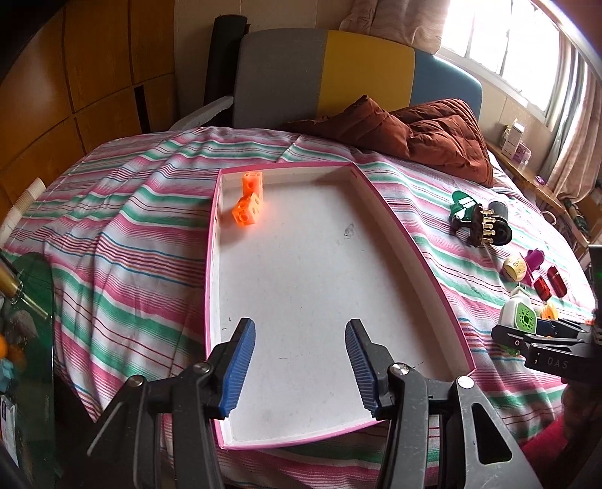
For the log: distance between pixel (x=383, y=225) and pixel (x=371, y=312)? Measure in inches. Round it.
Answer: 4
Is pixel (x=371, y=312) or pixel (x=265, y=381) the nearer one?
Answer: pixel (x=265, y=381)
Find the distance between pixel (x=340, y=354) and the camera. Measure in inches. Round it.
Answer: 7
Check if pixel (x=241, y=247) is closer to camera than pixel (x=164, y=331). (yes/no)
Answer: No
How far is pixel (x=340, y=354) away from pixel (x=241, y=247)? Measure in inches. Round it.
Answer: 5
